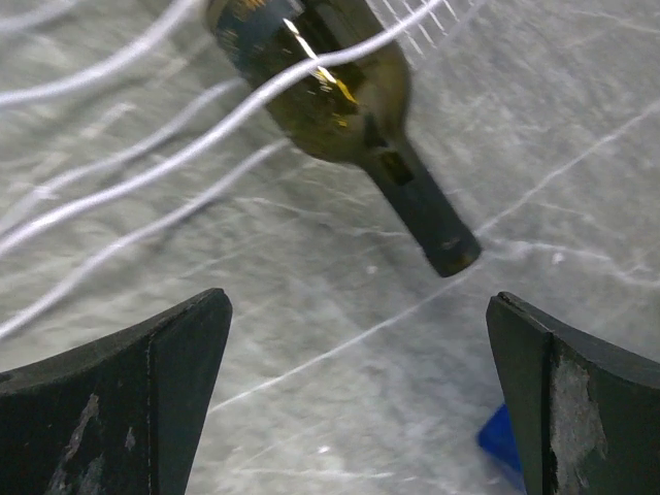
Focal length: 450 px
The picture puts the spot at pixel (370, 437) at a depth of 26.6 centimeters.
The camera sees the spot at pixel (62, 311) at a depth of 23.7 centimeters.
The additional distance from the camera to the spot at pixel (113, 223), beyond the spot at pixel (526, 433), is 13.7 centimeters.
In this image, the depth of the spot at pixel (576, 439) is roughly 8.1 centimeters.
Of the two, the spot at pixel (45, 406) and the spot at pixel (374, 413), the one nearest the camera is the spot at pixel (45, 406).
